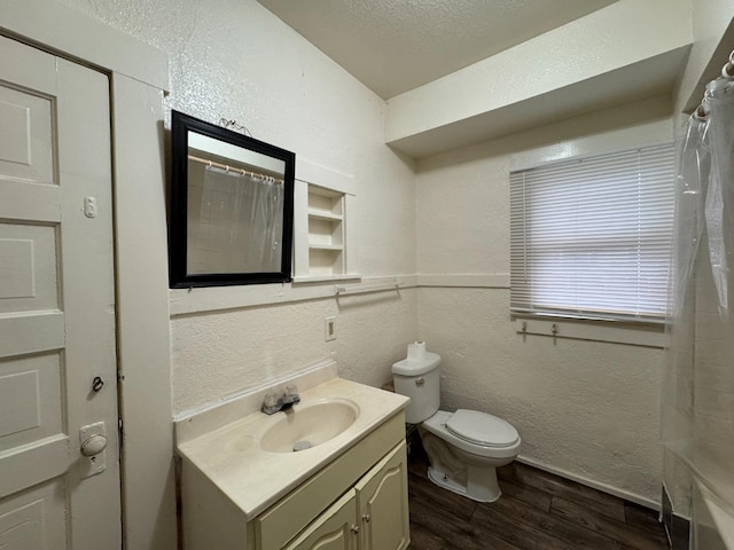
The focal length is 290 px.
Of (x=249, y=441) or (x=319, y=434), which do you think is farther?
(x=319, y=434)

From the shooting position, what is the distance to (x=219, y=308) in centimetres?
111

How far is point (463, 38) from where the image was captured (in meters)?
1.47

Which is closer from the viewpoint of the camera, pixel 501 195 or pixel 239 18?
pixel 239 18

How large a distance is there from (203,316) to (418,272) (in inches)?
64.1

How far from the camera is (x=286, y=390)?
131cm

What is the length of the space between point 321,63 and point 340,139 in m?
0.38

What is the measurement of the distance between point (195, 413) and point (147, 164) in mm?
866

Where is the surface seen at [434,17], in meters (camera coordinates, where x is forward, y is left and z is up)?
(1.36, -0.32, 1.22)

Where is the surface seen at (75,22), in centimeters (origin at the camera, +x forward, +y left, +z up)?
(79, 80, 69)

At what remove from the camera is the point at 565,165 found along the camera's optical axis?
5.77 ft

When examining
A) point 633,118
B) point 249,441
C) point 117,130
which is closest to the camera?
point 117,130

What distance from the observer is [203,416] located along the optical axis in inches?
41.2

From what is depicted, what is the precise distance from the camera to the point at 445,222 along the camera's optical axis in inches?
86.3

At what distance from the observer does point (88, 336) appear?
2.68 ft

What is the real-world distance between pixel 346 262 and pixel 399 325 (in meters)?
0.72

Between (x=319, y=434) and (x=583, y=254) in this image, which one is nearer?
(x=319, y=434)

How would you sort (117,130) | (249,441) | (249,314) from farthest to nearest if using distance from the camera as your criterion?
1. (249,314)
2. (249,441)
3. (117,130)

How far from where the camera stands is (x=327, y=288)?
155 centimetres

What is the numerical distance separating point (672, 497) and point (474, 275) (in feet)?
4.62

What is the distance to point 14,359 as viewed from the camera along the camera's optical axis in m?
0.72

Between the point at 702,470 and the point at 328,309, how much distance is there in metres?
1.61

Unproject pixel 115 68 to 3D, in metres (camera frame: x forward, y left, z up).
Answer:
(0.85, 0.75, 0.62)
